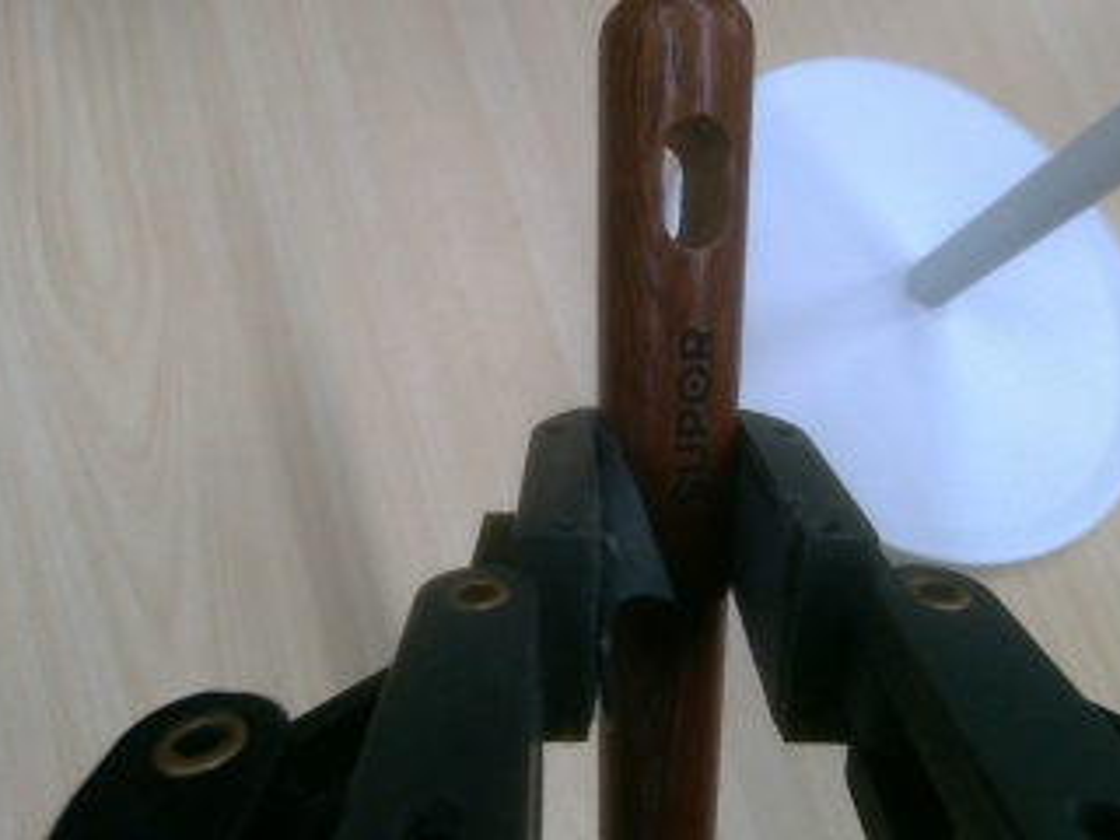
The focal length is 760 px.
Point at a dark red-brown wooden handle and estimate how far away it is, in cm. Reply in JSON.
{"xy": [673, 264], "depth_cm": 8.7}
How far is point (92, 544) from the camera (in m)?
0.196
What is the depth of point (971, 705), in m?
0.056
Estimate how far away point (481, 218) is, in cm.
25.2
